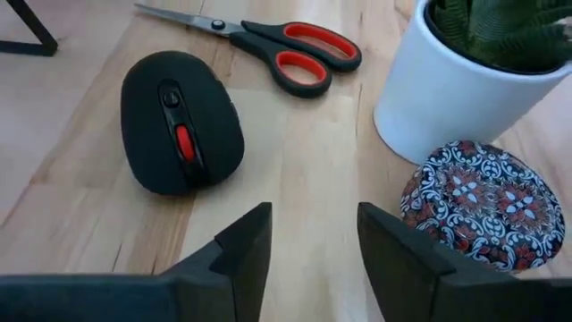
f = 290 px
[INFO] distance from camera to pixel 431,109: 0.148 metres
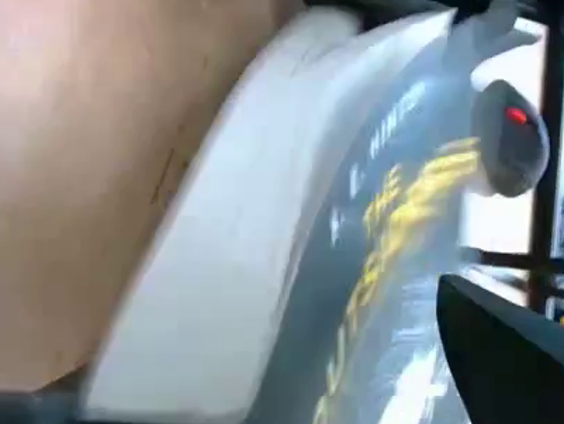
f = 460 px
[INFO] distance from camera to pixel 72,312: 0.115 metres
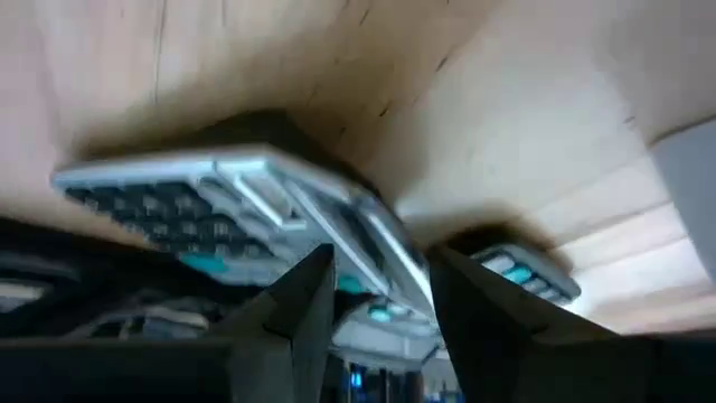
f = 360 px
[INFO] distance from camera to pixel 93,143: 0.135 metres
